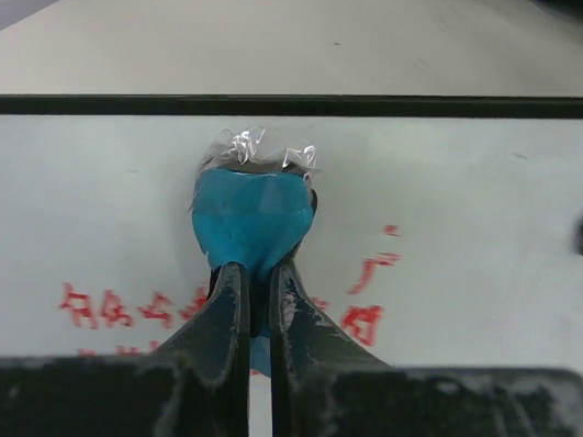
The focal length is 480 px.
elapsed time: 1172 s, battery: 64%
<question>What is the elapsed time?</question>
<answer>1172 s</answer>
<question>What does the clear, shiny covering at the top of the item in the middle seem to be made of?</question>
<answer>It seems to be made of thin, clear plastic.</answer>
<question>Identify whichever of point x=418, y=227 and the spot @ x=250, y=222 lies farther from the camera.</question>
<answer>point x=418, y=227</answer>
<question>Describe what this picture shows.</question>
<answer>A dark gripper is at a teal item with clear plastic at its top, in front of a white surface with red writing and a black line across it.</answer>
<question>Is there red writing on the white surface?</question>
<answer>Yes, there is.</answer>
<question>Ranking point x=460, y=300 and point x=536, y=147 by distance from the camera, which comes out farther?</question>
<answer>point x=460, y=300</answer>
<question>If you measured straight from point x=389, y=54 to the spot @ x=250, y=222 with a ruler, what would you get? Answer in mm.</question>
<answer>310</answer>
